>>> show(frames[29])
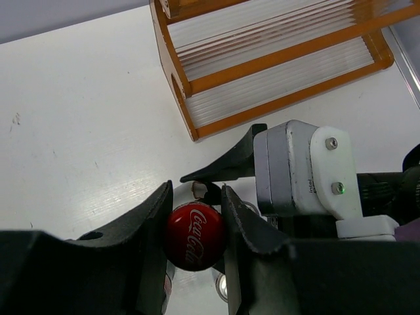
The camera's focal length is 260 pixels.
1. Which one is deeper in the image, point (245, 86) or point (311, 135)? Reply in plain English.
Point (245, 86) lies farther out.
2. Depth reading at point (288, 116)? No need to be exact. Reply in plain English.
Somewhere near 57 centimetres.
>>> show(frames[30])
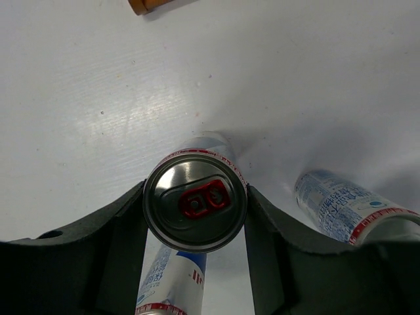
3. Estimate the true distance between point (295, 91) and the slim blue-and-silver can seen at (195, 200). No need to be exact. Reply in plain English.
approx 19 centimetres
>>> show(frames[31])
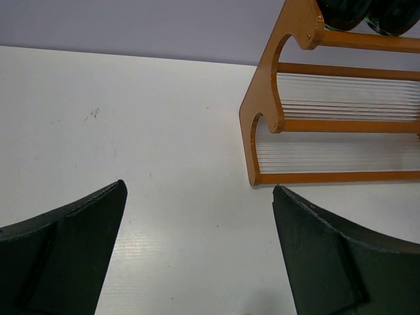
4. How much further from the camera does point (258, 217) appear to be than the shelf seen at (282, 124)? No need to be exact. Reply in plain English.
It's 10 centimetres deeper.
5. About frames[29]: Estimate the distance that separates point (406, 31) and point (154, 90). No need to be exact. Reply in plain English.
Somewhere around 65 centimetres.
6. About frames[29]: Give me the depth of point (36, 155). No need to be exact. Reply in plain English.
Estimated at 51 centimetres.
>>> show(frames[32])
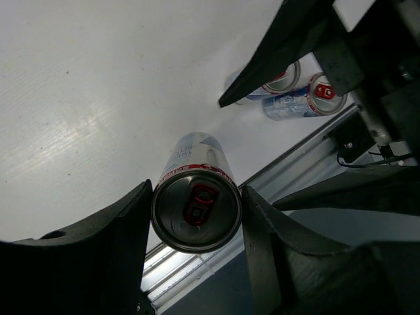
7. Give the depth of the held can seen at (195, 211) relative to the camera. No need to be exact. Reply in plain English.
The camera is 14 centimetres from the held can seen at (195, 211).
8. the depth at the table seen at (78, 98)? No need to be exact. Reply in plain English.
The table seen at (78, 98) sits about 36 centimetres away.
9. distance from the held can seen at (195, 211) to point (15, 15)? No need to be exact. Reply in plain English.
Straight line: 38 centimetres.
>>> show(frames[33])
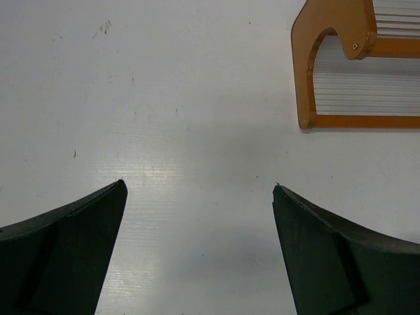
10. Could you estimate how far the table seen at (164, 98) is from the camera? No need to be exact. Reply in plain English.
I'd say 41 centimetres.
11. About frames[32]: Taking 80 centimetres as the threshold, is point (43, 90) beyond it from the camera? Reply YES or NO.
NO
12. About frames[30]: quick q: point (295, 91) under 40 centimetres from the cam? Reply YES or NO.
YES
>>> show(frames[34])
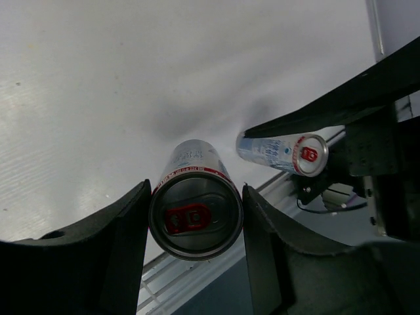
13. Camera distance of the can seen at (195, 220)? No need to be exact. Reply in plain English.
Approximately 13 centimetres.
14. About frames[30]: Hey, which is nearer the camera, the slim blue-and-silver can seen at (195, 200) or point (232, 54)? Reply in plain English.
That would be the slim blue-and-silver can seen at (195, 200).
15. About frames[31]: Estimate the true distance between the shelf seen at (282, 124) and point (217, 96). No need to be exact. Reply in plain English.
The distance is about 25 centimetres.
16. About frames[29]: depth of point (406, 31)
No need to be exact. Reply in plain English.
Around 64 centimetres.
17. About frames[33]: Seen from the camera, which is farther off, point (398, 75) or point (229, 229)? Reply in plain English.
Point (398, 75) is the more distant one.
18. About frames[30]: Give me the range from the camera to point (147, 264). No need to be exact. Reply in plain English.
It's 30 centimetres away.
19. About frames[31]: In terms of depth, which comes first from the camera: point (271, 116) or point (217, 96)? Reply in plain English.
Point (271, 116), it seems.
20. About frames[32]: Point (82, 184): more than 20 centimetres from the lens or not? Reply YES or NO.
YES
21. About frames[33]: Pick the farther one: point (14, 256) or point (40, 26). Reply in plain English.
Point (40, 26) is further away.
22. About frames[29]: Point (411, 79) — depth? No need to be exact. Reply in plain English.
61 centimetres.
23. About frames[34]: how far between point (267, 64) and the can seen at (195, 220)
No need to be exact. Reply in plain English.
Around 35 centimetres, point to point.
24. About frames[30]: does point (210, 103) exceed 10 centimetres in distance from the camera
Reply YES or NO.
YES
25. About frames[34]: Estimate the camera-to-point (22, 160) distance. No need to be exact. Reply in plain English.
Roughly 29 centimetres from the viewpoint.
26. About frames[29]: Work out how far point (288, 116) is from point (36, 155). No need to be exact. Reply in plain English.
The distance is about 53 centimetres.
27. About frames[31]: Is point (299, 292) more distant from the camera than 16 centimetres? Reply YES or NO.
NO
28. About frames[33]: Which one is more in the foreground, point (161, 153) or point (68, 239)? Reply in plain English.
Closer: point (68, 239)
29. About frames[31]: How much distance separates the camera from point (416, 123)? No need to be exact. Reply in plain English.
The camera is 46 centimetres from point (416, 123).
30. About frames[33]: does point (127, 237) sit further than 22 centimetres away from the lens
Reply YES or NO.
YES
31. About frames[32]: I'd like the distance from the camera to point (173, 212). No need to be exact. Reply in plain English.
Depth: 14 centimetres.
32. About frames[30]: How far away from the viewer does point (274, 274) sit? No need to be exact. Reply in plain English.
Point (274, 274) sits about 8 centimetres away.
